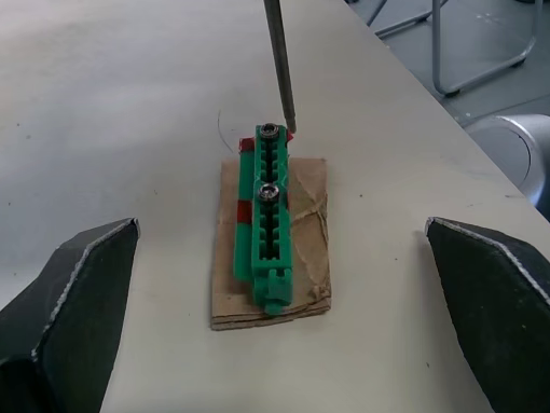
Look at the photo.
**Question:** For this image, determine the depth of point (182, 275). No need to be exact. Don't use digits.
**Answer:** ten centimetres

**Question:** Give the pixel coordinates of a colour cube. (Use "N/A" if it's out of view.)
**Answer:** N/A

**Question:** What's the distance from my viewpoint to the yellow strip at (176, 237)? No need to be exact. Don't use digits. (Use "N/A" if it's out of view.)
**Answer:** N/A

**Question:** Point to a green screw strip. (Use "N/A" if it's out of view.)
**Answer:** (266, 201)

